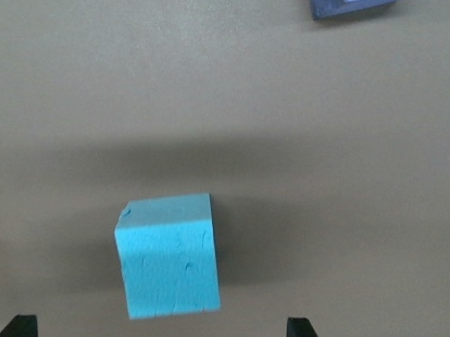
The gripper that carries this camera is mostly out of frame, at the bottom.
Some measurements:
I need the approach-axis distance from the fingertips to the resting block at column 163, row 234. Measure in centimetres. roughly 8.7 cm
